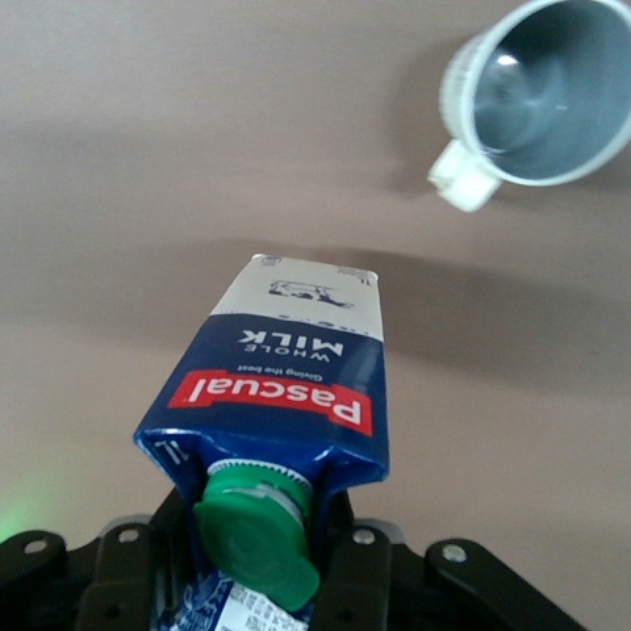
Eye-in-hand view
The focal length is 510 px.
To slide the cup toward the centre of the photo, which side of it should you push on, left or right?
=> Right.
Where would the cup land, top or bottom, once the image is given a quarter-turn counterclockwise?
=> Top.
